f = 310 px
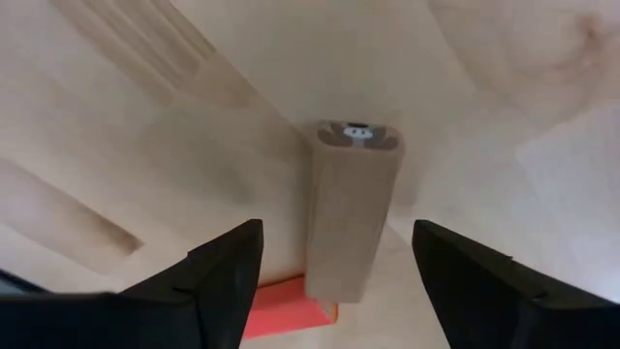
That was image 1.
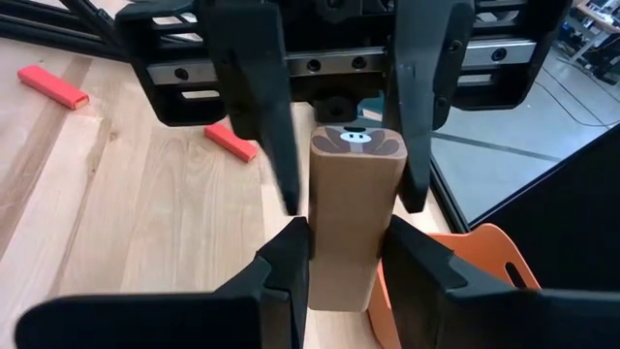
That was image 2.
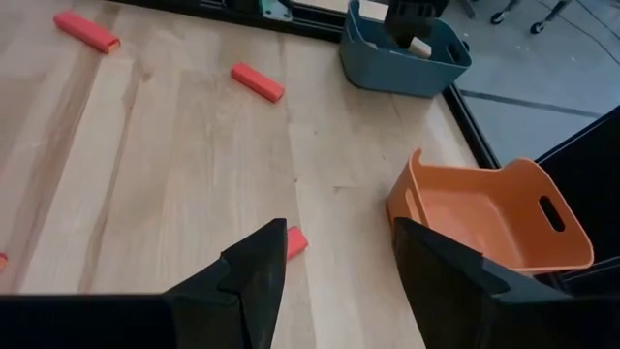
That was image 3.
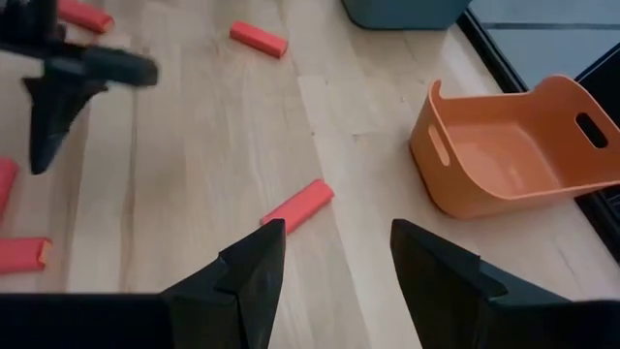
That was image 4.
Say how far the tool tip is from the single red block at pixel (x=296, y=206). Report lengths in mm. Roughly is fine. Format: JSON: {"answer_mm": 193}
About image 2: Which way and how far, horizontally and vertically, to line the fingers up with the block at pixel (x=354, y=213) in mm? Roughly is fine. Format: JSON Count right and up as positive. {"right_mm": 2, "up_mm": 13}
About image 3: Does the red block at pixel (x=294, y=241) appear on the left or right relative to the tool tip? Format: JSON {"answer": "left"}
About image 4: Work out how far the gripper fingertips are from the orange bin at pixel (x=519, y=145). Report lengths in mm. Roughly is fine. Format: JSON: {"answer_mm": 392}
